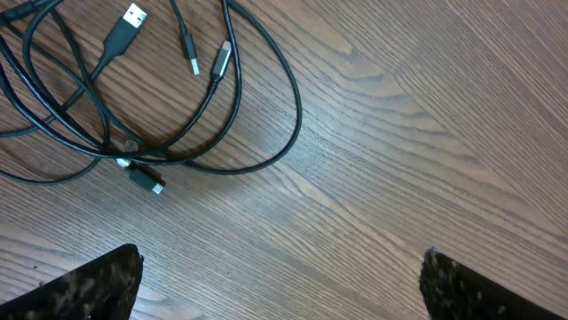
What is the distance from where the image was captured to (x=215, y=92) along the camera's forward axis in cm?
24.1

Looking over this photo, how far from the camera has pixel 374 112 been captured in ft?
0.898

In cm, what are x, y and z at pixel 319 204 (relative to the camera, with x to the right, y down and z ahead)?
(3.3, 4.2, 27.8)

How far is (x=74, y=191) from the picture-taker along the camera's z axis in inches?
9.15

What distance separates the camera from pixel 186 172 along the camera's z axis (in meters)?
0.248

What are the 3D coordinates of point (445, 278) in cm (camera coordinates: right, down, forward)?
(4.6, 3.4, 8.2)

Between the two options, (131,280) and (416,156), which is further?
(416,156)

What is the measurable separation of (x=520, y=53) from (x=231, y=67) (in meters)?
0.296

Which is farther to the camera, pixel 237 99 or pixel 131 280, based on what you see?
pixel 237 99

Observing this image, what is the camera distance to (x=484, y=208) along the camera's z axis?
0.321 m

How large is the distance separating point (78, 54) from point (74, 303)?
0.213 meters

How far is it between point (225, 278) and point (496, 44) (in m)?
0.354

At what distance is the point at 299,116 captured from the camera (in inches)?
10.15

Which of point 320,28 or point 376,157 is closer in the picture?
point 320,28

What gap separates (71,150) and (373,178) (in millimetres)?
265

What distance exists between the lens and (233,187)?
0.848 feet

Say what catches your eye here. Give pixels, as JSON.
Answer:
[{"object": "cables", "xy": [142, 160]}]

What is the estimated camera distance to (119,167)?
23.6 cm
